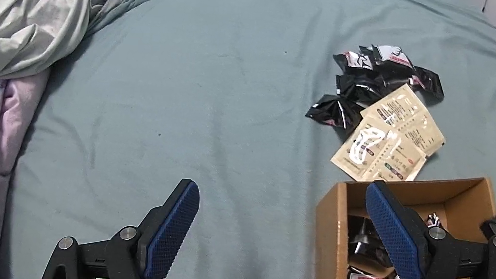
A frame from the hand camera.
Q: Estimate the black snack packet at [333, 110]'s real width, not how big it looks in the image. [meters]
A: 0.038 meters
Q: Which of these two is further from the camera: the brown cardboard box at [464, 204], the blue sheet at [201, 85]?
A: the blue sheet
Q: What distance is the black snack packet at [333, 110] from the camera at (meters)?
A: 0.296 meters
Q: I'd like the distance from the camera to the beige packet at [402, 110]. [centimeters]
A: 27.8 centimeters
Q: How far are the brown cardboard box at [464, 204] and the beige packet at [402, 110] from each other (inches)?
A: 5.5 inches
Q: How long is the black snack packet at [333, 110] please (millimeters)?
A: 62 millimeters
